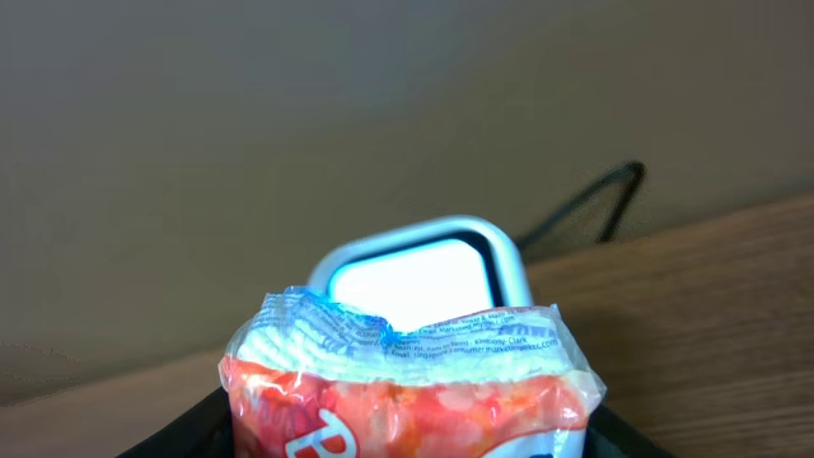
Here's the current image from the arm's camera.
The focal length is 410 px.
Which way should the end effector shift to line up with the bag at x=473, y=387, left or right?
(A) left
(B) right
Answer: B
